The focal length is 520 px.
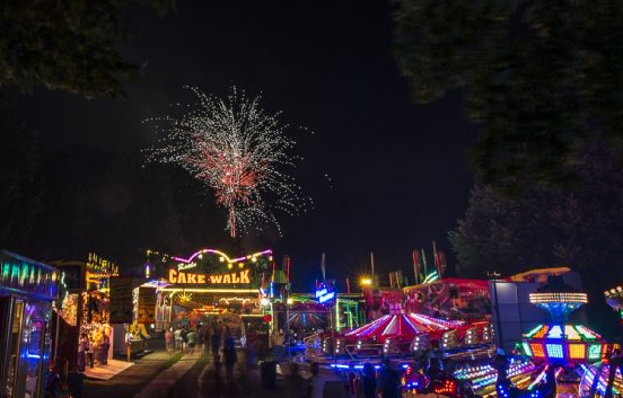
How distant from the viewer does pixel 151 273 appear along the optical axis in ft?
121

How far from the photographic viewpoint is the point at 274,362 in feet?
67.6

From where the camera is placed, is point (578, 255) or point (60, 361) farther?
point (578, 255)

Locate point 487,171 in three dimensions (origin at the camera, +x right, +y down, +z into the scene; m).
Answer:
(1.69, -0.26, 4.87)

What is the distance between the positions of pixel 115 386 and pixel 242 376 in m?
5.90

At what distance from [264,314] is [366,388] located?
115 ft

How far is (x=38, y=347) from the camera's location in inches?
350

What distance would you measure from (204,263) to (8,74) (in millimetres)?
35736

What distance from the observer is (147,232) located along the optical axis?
42.4 m

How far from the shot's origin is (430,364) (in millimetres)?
15895

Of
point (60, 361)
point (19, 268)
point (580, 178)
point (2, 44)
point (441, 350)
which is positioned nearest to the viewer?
point (580, 178)

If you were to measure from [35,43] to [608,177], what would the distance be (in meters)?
32.2

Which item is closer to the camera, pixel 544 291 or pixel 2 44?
pixel 2 44

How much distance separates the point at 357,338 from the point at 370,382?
13.5 metres

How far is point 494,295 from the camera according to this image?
21161mm

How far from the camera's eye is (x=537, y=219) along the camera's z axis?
106ft

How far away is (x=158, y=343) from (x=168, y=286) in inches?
189

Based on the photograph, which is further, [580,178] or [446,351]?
[446,351]

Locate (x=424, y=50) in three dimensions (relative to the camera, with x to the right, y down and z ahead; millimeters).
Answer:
(1087, -1416, 4932)

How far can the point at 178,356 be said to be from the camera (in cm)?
3268

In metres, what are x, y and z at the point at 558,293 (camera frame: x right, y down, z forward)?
(6.79, 2.61, 13.69)

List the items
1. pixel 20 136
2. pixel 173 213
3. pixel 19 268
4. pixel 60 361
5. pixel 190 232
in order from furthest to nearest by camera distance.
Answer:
pixel 190 232, pixel 173 213, pixel 20 136, pixel 60 361, pixel 19 268

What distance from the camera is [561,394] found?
509 inches
